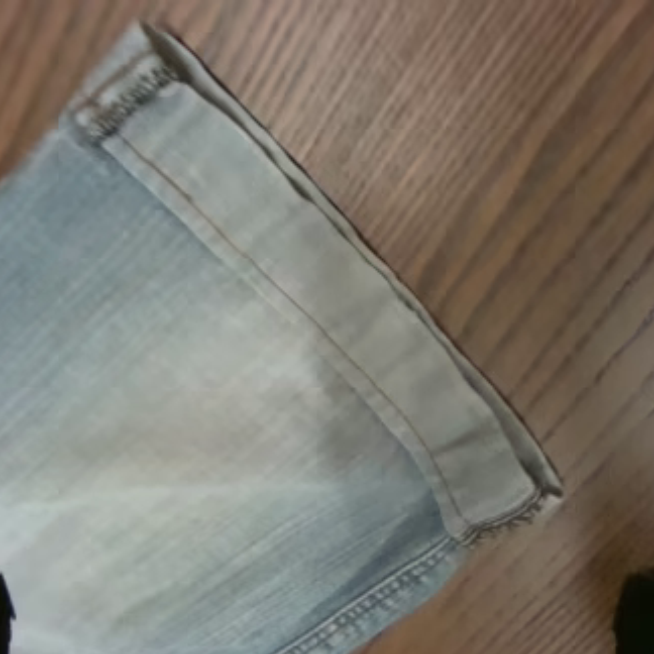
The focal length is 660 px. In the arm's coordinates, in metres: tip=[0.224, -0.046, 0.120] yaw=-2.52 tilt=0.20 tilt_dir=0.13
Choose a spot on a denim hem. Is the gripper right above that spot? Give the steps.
Denim hem: pixel (408, 586)
Going straight down, the gripper lands at: (383, 341)
Offset right in the picture ≈ 0.013 m
Offset up in the picture ≈ -0.093 m
Picture right, in the arm's axes = (cos(yaw), sin(yaw)) = (cos(-2.52), sin(-2.52)) = (-0.813, -0.582)
Picture up, in the arm's axes = (-sin(yaw), cos(yaw)) = (0.582, -0.813)
Move = offset right × picture right + offset up × picture up = 0.013 × (-0.813, -0.582) + (-0.093) × (0.582, -0.813) = (-0.065, 0.068) m
New position = tip + move = (0.224, -0.046) + (-0.065, 0.068) = (0.159, 0.022) m
Length of the move = √((-0.065)² + 0.068²) = 0.094 m
Lined up (within 0.02 m)? 0.094 ≥ 0.02, so no
